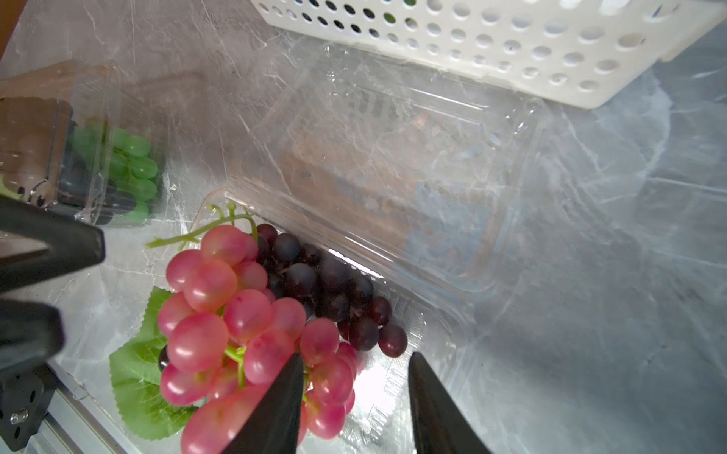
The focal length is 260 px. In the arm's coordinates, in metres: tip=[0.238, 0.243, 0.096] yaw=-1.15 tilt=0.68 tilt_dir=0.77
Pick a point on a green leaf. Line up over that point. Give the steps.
Green leaf: at (155, 420)
Spot straight below the gripper: (386, 327)
Offset right in the image ≈ -0.122 m
Offset up in the image ≈ -0.045 m
Image right, in the arm's axes = (cos(yaw), sin(yaw)) = (cos(-1.15), sin(-1.15)) = (0.408, -0.913)
Image up, in the arm's axes = (-sin(yaw), cos(yaw)) = (0.913, 0.408)
Move = offset right × image right + offset up × image up = -0.122 × (0.408, -0.913) + (-0.045) × (0.913, 0.408) = (-0.091, 0.093) m
Target = tip + move = (0.238, 0.243) + (-0.091, 0.093) = (0.147, 0.336) m
Distance to move = √((-0.091)² + 0.093²) = 0.130 m
Lined up before moving (within 0.02 m)? 0.130 ≥ 0.02, so no
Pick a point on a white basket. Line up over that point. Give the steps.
White basket: at (566, 51)
Spot straight below the gripper: (386, 327)
Offset right in the image ≈ 0.100 m
Offset up in the image ≈ 0.137 m
Image right, in the arm's axes = (cos(yaw), sin(yaw)) = (cos(-1.15), sin(-1.15)) = (0.408, -0.913)
Image up, in the arm's axes = (-sin(yaw), cos(yaw)) = (0.913, 0.408)
Move = offset right × image right + offset up × image up = 0.100 × (0.408, -0.913) + 0.137 × (0.913, 0.408) = (0.166, -0.035) m
Target = tip + move = (0.238, 0.243) + (0.166, -0.035) = (0.404, 0.208) m
Distance to move = √(0.166² + (-0.035)²) = 0.170 m
Lined up before moving (within 0.02 m)? 0.170 ≥ 0.02, so no
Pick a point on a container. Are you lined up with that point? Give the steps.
Container: at (81, 144)
Spot straight below the gripper: (386, 327)
Offset right in the image ≈ -0.222 m
Offset up in the image ≈ 0.119 m
Image right, in the arm's axes = (cos(yaw), sin(yaw)) = (cos(-1.15), sin(-1.15)) = (0.408, -0.913)
Image up, in the arm's axes = (-sin(yaw), cos(yaw)) = (0.913, 0.408)
Move = offset right × image right + offset up × image up = -0.222 × (0.408, -0.913) + 0.119 × (0.913, 0.408) = (0.018, 0.251) m
Target = tip + move = (0.238, 0.243) + (0.018, 0.251) = (0.256, 0.494) m
Distance to move = √(0.018² + 0.251²) = 0.252 m
Lined up (within 0.02 m)? 0.252 ≥ 0.02, so no
